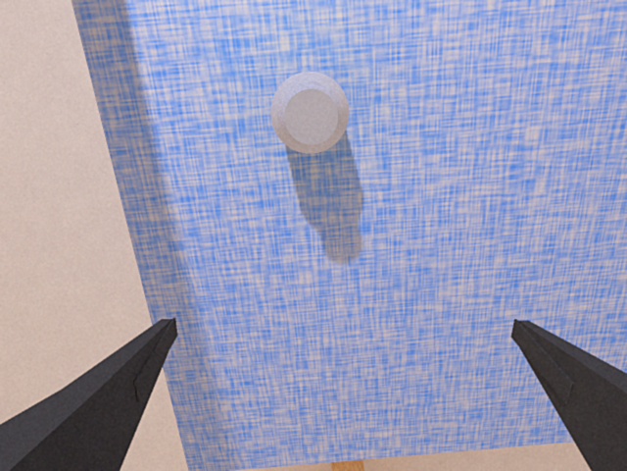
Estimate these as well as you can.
### Tell me how far into the scene the point at <456, 302> sits, measured from the camera. Answer in a sentence.
The point at <456, 302> sits 39.2 cm from the camera.

### please estimate depth for the bottle @ <310, 112>
Answer in a sentence.
The camera sees the bottle @ <310, 112> at a depth of 22.1 cm.

### camera to the point at <42, 379> longer than camera to the point at <590, 166>? Write 1 for yes and 0 for no.
1

